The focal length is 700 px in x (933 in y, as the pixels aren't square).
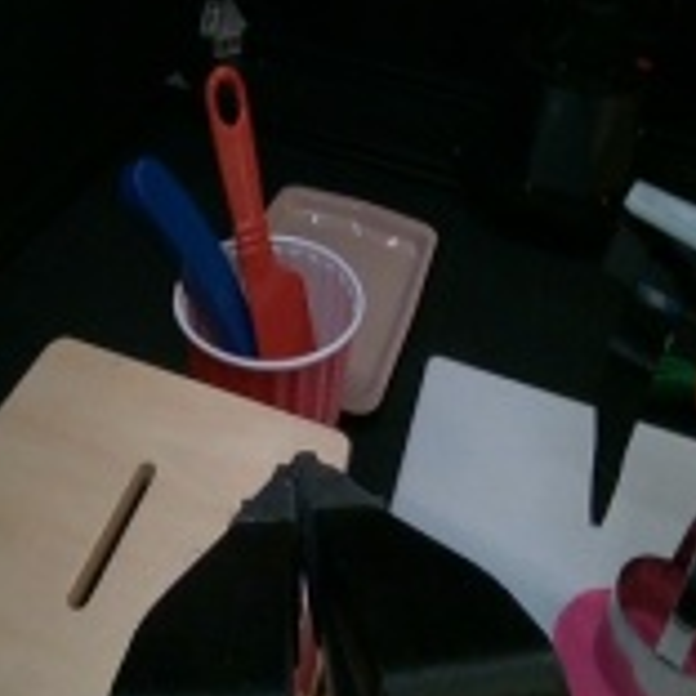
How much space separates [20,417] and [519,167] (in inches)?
21.00

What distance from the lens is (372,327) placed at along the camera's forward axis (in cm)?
54.8

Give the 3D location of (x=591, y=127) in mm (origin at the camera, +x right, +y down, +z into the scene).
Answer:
(226, -154, 681)

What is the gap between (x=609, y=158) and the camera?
2.269 ft

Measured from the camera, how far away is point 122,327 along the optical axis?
1.723 feet

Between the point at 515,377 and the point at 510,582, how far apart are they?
14.9cm

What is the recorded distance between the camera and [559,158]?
0.684 meters

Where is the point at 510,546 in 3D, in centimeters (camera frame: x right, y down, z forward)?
(9.6, 8.9, 42.3)

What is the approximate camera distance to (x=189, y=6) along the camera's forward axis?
33.27 inches

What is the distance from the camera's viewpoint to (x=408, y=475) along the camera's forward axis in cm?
44.8

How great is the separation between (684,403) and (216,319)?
0.347 meters

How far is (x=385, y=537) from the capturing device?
104 mm

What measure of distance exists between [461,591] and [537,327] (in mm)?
497

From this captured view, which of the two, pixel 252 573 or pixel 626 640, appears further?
pixel 626 640

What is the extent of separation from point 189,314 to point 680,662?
26.9 centimetres

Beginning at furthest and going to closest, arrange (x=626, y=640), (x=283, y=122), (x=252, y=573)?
(x=283, y=122)
(x=626, y=640)
(x=252, y=573)

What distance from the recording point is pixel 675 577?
0.340 m

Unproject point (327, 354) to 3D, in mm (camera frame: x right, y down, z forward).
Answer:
(-11, 3, 368)

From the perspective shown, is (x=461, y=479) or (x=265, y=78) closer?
(x=461, y=479)

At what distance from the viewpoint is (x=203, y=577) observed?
3.68 inches

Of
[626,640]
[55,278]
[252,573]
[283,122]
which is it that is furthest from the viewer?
[283,122]

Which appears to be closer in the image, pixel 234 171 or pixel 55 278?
pixel 234 171

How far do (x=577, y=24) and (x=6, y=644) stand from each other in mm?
657
